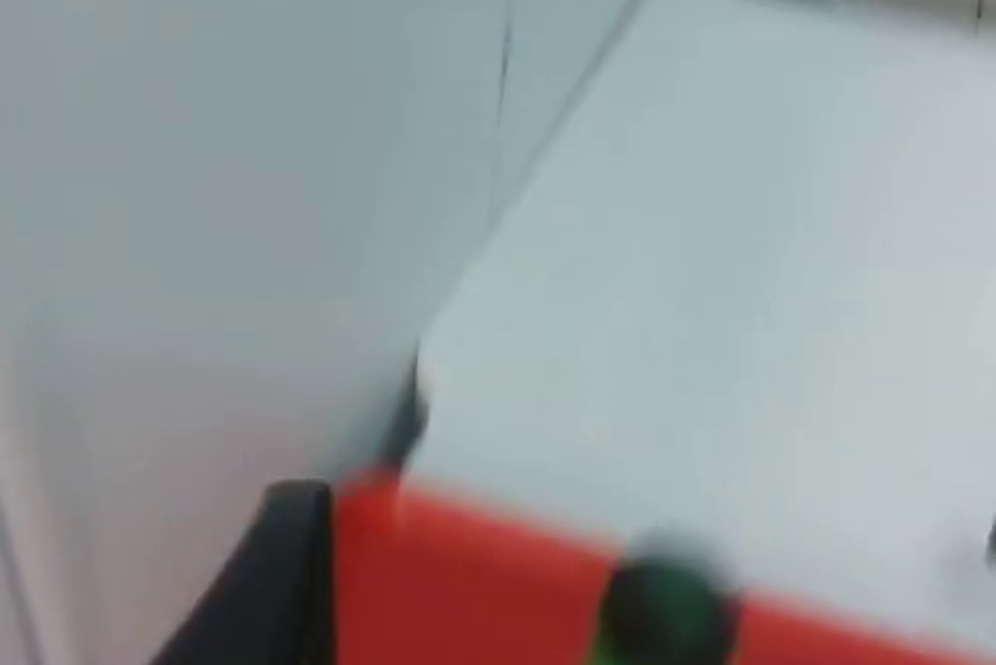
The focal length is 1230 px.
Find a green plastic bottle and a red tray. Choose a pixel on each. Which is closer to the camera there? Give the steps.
Green plastic bottle: pixel (667, 619), depth ≈ 26.8 cm
Red tray: pixel (454, 595), depth ≈ 55.7 cm
Compare the depths: 26.8 < 55.7
Answer: green plastic bottle
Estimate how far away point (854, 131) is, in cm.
84.6
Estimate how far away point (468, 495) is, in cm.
60.3
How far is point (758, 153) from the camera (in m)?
0.824
